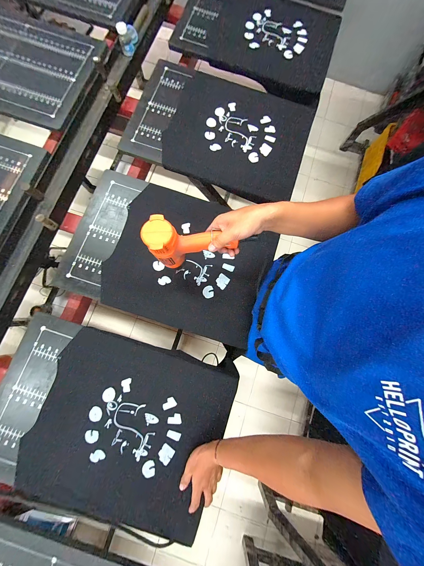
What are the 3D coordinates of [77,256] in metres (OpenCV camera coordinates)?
(-0.405, -0.079, 0.582)

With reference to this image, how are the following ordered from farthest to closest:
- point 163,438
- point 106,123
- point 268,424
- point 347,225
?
point 268,424 > point 106,123 > point 163,438 > point 347,225

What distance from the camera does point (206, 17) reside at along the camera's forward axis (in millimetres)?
770

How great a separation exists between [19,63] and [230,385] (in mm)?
1317

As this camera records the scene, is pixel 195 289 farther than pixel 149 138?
No

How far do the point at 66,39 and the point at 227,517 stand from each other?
2.68m

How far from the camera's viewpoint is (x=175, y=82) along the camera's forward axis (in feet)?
2.33

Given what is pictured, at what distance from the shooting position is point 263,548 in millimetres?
1248

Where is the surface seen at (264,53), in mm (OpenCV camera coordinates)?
(212, -931, 790)

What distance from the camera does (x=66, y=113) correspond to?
26.47 inches

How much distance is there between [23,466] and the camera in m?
0.48

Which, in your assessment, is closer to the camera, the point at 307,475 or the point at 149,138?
the point at 307,475

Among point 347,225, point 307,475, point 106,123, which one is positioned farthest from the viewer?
point 106,123

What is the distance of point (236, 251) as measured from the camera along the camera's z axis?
412mm

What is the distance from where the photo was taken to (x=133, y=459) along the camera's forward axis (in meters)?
0.50

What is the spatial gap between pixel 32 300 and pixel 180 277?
1.41m

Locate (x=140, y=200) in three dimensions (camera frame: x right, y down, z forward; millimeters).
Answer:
(-228, -261, 616)

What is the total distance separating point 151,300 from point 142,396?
0.852 feet

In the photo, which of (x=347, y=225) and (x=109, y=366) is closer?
(x=347, y=225)

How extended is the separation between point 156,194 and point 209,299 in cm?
37.8

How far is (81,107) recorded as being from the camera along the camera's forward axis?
0.68 m

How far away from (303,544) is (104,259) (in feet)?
5.40

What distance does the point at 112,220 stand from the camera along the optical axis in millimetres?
599
